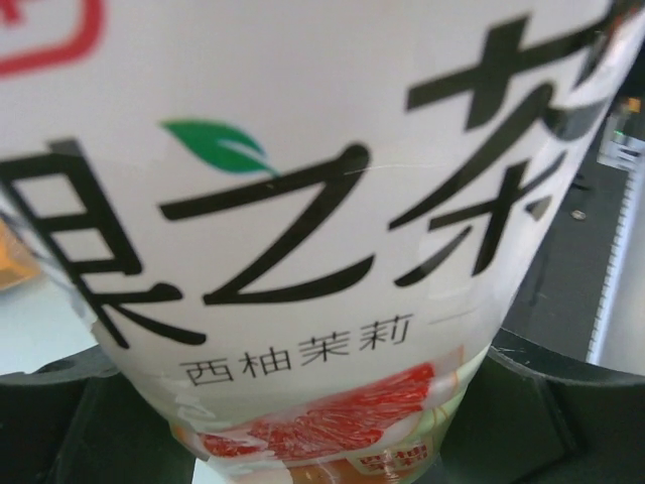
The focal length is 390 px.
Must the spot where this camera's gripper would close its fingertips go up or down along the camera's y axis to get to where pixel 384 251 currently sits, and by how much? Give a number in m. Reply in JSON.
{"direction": "up", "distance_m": 0.017}

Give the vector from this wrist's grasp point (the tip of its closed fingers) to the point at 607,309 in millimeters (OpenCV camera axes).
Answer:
(274, 44, 228)

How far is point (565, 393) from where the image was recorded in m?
0.06

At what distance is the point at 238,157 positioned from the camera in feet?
0.14

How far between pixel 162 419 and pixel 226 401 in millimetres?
32

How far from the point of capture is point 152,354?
6.1cm

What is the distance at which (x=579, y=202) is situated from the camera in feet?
1.33

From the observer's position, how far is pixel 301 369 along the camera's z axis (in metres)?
0.06

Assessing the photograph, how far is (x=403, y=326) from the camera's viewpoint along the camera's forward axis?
0.06m

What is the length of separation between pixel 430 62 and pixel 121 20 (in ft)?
0.10

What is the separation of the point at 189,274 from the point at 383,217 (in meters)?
0.03

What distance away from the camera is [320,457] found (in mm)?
82

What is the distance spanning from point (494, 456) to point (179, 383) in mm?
64

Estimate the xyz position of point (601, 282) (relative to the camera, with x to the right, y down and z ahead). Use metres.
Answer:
(0.271, 0.037, 0.383)

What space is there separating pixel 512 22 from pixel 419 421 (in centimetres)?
7.0

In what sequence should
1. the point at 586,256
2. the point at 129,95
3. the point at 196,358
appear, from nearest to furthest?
the point at 129,95 < the point at 196,358 < the point at 586,256

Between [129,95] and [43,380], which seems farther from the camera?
[43,380]

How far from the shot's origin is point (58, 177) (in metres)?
0.04

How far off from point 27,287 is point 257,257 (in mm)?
461

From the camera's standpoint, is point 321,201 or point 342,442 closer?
point 321,201

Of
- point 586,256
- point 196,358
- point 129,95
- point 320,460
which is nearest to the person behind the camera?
point 129,95

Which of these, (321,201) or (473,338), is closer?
(321,201)

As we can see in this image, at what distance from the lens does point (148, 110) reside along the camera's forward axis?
40mm

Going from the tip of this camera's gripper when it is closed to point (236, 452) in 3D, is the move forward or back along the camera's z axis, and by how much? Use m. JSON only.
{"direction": "back", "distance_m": 0.069}

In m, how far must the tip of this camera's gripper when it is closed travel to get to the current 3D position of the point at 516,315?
0.30

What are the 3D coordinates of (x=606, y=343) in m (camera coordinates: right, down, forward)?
(0.266, 0.093, 0.369)

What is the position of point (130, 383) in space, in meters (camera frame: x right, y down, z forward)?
(-0.038, 0.027, 0.075)
